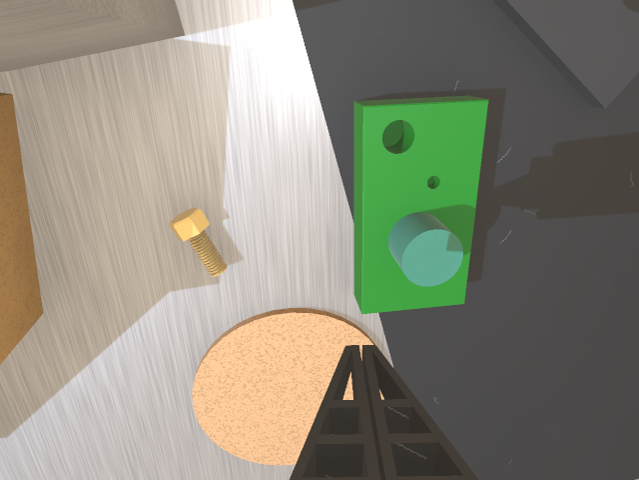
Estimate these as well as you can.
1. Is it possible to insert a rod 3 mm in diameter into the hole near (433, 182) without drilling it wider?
yep
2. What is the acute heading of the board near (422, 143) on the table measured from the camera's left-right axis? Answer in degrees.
88
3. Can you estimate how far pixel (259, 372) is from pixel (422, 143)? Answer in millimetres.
129
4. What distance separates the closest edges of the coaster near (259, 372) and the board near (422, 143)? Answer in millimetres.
13
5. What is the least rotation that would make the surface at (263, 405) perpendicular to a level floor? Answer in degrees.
90
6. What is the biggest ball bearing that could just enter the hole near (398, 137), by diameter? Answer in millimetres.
12
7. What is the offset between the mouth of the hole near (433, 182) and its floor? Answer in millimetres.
5
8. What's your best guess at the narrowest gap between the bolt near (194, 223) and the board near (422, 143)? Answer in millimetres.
55
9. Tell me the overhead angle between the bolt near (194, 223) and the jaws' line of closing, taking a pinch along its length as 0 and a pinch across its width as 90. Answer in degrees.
66
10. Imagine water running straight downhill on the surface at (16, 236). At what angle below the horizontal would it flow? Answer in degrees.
90
